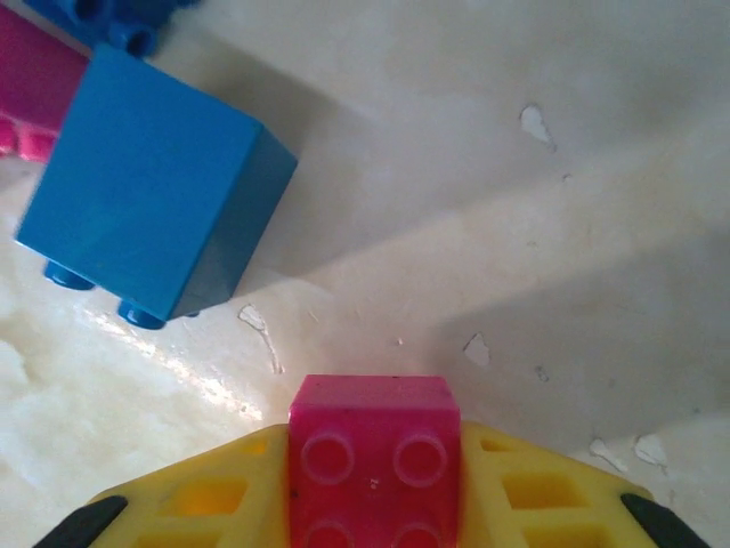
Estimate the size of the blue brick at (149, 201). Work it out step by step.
Physical span ≈ 3.8 cm
Endpoints: (106, 289), (204, 93)
Apparent span = √((204 - 106)² + (289 - 93)²) = 219 px
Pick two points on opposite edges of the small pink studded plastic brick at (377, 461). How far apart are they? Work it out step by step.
Physical span ≈ 2.8 cm
Endpoints: (290, 461), (459, 461)
Apparent span = 459 - 290 = 169 px
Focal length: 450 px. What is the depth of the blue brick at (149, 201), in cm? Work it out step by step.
Depth = focal length × physical span / apparent span = 450 × 3.8 / 219 = 7.8 cm
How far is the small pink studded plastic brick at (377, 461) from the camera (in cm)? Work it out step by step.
Depth = focal length × physical span / apparent span = 450 × 2.8 / 169 = 7.5 cm
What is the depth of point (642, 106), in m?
0.102
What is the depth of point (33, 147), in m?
0.095
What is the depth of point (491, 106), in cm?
10.3
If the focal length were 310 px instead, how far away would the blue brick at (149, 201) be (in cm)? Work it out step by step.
Depth = focal length × physical span / apparent span = 310 × 3.8 / 219 = 5.4 cm
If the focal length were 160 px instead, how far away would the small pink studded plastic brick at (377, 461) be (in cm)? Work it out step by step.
Depth = focal length × physical span / apparent span = 160 × 2.8 / 169 = 2.7 cm
